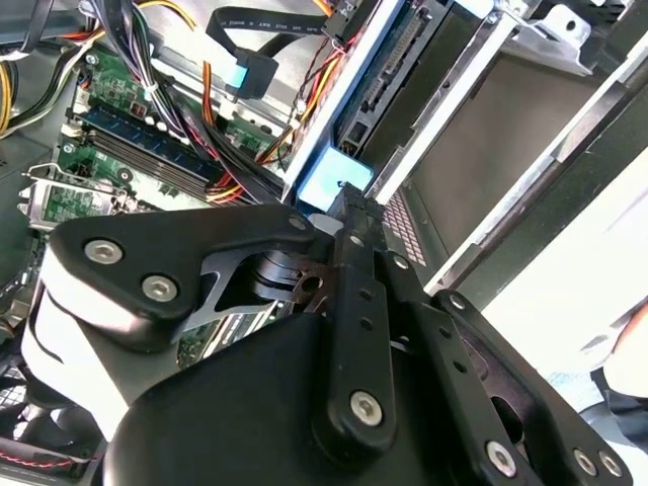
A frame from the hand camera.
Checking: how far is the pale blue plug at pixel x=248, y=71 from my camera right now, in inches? Somewhere near 4.7 inches.
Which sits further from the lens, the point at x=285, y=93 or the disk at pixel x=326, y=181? The more distant is the point at x=285, y=93.
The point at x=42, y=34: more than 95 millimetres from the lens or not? Yes
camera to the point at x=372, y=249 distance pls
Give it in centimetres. The point at x=372, y=249 sits about 12.0 centimetres away.
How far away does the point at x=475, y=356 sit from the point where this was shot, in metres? Looks like 0.103 metres.
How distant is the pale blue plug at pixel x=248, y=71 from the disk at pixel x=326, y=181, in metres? Approximately 0.060 metres.
